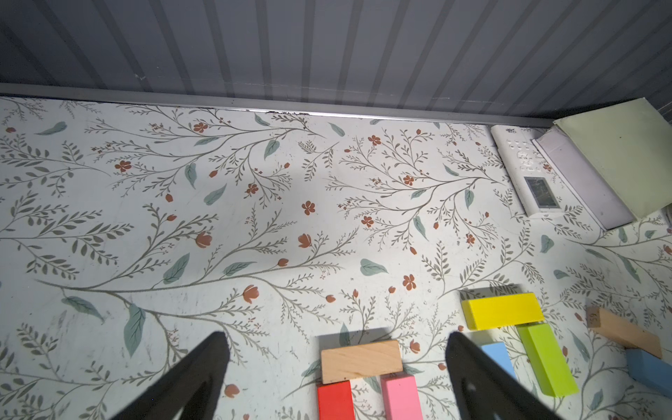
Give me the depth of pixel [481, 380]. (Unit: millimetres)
72
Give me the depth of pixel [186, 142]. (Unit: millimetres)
295
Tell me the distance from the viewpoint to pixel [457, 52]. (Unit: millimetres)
350
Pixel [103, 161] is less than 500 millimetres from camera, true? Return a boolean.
true
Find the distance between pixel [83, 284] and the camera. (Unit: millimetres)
215
